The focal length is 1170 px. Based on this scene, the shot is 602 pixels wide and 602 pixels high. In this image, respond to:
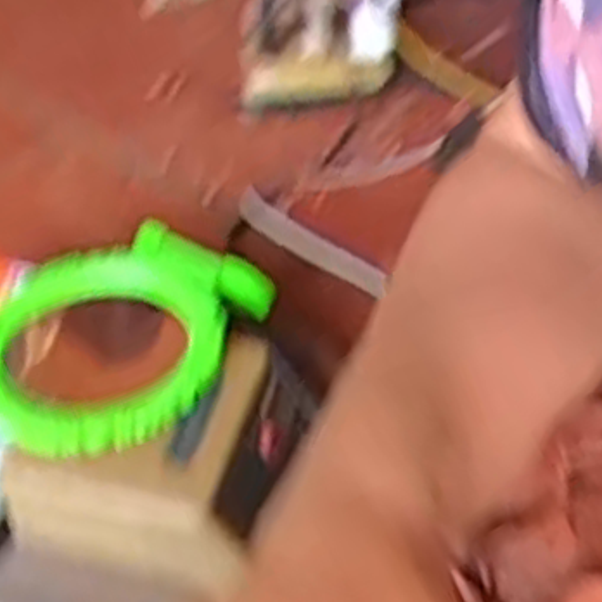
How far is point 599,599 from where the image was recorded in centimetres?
32.1

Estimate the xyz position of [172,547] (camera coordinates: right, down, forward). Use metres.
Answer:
(-0.059, 0.113, 0.528)

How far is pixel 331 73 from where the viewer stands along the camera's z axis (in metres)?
0.844

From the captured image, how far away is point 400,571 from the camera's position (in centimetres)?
21.3

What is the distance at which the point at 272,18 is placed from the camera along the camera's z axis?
33.04 inches

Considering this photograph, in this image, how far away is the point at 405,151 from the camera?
2.636ft

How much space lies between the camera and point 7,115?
93.0cm

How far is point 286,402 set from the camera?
0.585m

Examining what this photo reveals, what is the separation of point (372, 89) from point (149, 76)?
0.522 feet

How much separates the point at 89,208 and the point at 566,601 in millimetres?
571

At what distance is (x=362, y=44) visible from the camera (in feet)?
2.714

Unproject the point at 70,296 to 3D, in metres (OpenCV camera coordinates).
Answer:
(-0.123, -0.002, 0.623)

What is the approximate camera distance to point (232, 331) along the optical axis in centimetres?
59.3

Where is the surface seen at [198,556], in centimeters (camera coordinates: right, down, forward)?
(-4.7, 11.6, 52.4)

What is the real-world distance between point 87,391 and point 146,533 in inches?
15.93

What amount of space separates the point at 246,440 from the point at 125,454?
59mm
